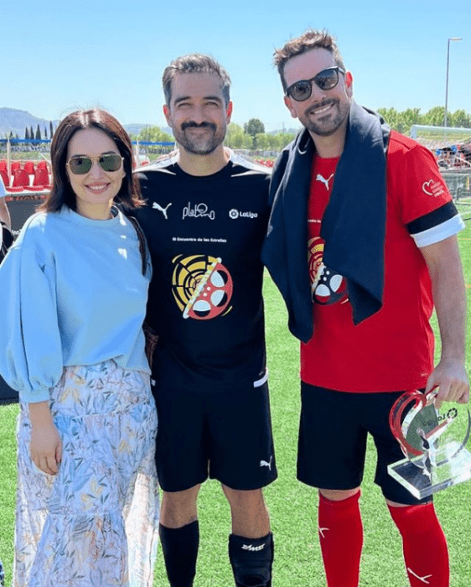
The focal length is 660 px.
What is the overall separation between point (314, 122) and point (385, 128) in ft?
0.87

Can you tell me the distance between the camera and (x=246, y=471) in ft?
8.79

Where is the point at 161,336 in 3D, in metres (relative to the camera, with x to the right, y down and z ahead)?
(-0.30, 0.18, 2.68)

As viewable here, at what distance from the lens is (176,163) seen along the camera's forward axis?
276cm

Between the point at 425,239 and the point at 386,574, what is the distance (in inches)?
63.6

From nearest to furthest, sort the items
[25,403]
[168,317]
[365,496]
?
[25,403]
[168,317]
[365,496]

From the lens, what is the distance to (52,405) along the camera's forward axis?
2270 mm

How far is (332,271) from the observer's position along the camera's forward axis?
2.47m

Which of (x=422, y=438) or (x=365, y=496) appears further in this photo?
(x=365, y=496)

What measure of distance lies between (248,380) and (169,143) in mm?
45262

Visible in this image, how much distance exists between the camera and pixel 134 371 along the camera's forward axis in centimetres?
238

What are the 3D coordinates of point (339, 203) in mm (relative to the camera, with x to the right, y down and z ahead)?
(370, -319, 2326)

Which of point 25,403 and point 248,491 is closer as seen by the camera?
point 25,403

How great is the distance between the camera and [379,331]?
247 cm

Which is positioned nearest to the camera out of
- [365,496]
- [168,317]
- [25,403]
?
[25,403]

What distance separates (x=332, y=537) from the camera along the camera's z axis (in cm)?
268

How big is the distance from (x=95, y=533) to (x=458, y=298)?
1.51m

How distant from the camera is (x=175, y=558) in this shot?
2.78 meters

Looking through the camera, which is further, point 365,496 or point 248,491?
point 365,496

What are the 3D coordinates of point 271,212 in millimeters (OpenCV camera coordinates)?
(139, -315, 2559)

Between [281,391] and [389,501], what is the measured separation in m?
2.84

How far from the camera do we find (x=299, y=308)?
2.46m

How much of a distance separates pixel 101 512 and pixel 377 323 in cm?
120
